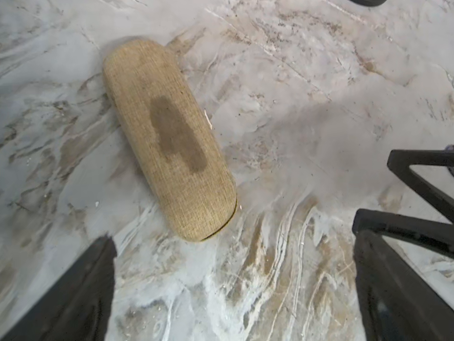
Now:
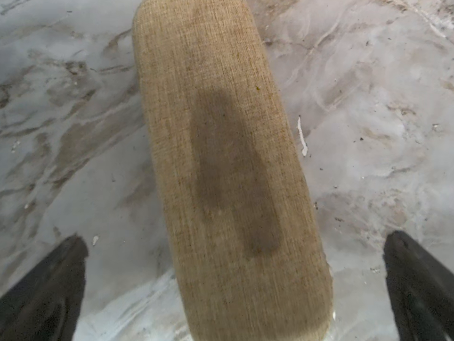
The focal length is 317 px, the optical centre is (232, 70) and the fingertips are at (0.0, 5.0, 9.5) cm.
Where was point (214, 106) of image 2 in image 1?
[161, 105]
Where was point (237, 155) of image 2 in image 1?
[177, 127]
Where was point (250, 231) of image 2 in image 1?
[191, 161]
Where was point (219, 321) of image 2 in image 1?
[183, 208]
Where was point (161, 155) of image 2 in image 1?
[137, 135]
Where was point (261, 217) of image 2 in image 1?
[195, 154]
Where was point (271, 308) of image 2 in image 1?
[207, 195]
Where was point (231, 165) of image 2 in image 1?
[175, 132]
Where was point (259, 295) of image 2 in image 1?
[201, 190]
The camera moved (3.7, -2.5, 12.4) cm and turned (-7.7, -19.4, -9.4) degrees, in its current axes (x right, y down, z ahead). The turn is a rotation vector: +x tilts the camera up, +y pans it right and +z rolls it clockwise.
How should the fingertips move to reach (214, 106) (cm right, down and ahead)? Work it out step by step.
In image 1: (161, 105)
Lens distortion: small
Without the rotation = (161, 105) rotated by (7.7, 19.4, 9.4) degrees = (268, 59)
Disparity in x = 268 − 214 = 54 px
Pixels from centre = 268 − 232 = 36 px
Depth = (focal length × move right − pixels from centre × move ahead) / disparity = (317 × 3.7 − 36 × 12.4) / 54 = (1172.9 − 446.4) / 54 = 726.5 / 54 = 13.5 cm
Right of the camera = (x − centre x) × depth / focal length = (214 − 232) × 13.5 / 317 = -0.8 cm
Down from the camera = (y − centre y) × depth / focal length = (106 − 70) × 13.5 / 317 = 1.5 cm
From the fingertips = (right, down, depth) − fingertips = (-0.8, 1.5, 13.5) − (0.0, 5.0, 9.5) = (-0.8, -3.5, 4.0) cm
Between the fingers? no
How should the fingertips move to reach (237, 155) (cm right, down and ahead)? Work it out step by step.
In image 1: (177, 127)
Lens distortion: small
Without the rotation = (177, 127) rotated by (7.7, 19.4, 9.4) degrees = (280, 83)
Disparity in y = 83 − 155 = -72 px
Pixels from centre = 83 − 70 = 13 px
Depth = (focal length × move down − pixels from centre × move ahead) / disparity = (317 × (-2.5) − 13 × 12.4) / (-72) = (-792.5 − 161.2) / (-72) = -953.7 / (-72) = 13.2 cm
Right of the camera ≈ 0.2 cm
Down from the camera ≈ 3.3 cm
From the fingertips = (right, down, depth) − fingertips = (0.2, 3.3, 13.2) − (0.0, 5.0, 9.5) = (0.2, -1.7, 3.7) cm
Between the fingers? no
